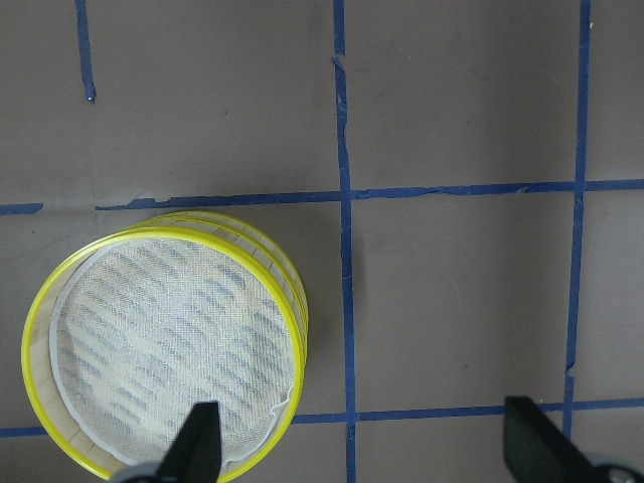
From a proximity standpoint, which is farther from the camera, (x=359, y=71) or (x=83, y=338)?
(x=359, y=71)

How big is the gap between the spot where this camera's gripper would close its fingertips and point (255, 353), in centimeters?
24.8

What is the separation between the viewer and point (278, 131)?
45.6 cm

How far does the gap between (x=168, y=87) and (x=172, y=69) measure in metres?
0.02

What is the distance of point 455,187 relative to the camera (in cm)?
46.7

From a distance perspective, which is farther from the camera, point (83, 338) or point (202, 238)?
point (83, 338)

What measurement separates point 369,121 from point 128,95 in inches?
9.19

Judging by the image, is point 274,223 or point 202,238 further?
point 274,223

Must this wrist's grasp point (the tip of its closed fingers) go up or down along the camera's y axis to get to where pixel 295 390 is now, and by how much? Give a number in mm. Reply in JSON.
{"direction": "down", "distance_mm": 60}

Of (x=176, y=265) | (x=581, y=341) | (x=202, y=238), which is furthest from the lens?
(x=581, y=341)

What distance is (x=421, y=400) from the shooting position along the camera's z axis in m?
0.50

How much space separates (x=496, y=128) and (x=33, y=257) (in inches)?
18.85

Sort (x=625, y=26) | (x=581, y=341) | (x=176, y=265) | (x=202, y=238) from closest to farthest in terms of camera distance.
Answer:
(x=202, y=238) → (x=176, y=265) → (x=625, y=26) → (x=581, y=341)

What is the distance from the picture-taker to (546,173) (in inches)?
18.37

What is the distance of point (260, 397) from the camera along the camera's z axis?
399mm

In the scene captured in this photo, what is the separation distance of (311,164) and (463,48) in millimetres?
182

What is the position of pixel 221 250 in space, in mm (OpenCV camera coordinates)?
(-75, 6, 343)

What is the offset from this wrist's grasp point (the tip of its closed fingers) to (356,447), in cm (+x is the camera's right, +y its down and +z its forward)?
(2.4, 16.6, 34.8)

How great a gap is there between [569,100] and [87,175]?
47.7 centimetres

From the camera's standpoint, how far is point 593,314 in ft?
1.61

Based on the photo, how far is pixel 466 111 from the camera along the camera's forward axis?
0.46 metres

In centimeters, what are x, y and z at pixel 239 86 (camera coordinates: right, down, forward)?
(-8.1, -14.9, 44.9)

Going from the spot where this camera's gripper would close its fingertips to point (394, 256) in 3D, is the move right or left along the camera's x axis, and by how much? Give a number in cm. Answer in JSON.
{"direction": "right", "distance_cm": 6.0}

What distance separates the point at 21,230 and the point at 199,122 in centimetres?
21.0

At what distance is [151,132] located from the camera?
45.4 centimetres

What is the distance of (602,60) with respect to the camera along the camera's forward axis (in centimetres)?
45.1

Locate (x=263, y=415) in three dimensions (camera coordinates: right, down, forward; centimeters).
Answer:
(-5.2, 14.8, 39.8)
